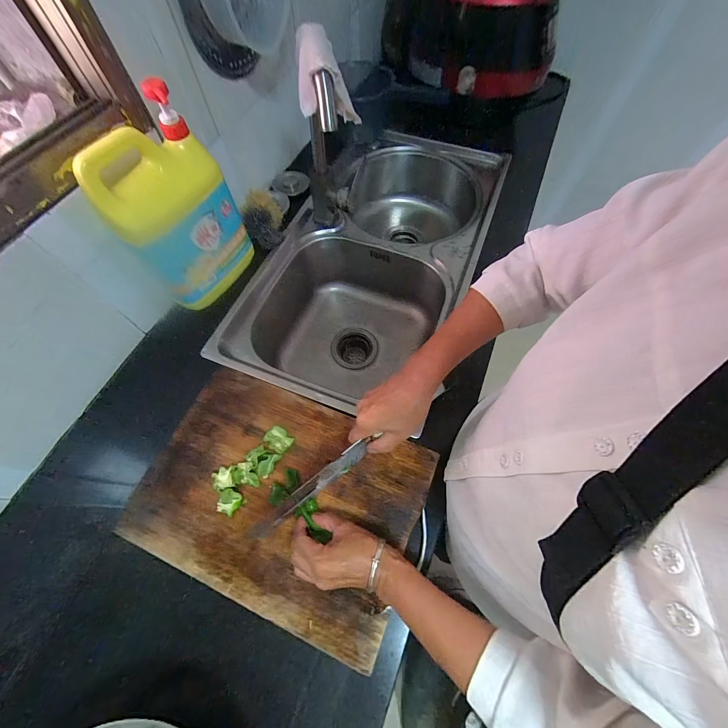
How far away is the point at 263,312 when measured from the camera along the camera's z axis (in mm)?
752

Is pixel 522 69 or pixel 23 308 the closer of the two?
pixel 23 308

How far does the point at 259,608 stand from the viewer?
390 millimetres

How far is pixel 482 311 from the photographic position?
349mm

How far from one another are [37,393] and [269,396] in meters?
0.33

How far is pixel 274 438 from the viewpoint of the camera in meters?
0.47

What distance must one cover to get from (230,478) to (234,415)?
3.86 inches

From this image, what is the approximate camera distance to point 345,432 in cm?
47.8

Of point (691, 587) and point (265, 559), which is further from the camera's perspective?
point (265, 559)

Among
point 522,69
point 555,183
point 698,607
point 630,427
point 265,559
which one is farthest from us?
point 555,183

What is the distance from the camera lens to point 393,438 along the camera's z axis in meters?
0.36

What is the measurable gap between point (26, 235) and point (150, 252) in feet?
0.42

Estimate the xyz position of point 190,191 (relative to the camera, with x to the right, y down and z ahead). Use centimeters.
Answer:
(-25.1, -24.9, 46.4)

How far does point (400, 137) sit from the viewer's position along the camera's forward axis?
0.83 metres

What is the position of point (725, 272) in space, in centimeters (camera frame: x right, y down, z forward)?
(19.6, -5.0, 17.4)

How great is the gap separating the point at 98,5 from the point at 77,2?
0.08 meters

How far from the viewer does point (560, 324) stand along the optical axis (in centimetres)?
25.8

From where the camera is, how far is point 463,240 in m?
0.67

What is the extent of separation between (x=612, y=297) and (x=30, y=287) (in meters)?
0.64

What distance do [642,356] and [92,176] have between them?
1.859 feet

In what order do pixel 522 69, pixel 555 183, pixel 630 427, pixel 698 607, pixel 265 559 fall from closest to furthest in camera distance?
pixel 698 607 < pixel 630 427 < pixel 265 559 < pixel 522 69 < pixel 555 183

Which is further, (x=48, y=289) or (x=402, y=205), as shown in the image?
(x=402, y=205)

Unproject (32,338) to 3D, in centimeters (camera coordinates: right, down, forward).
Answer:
(-46.0, -3.5, 44.5)
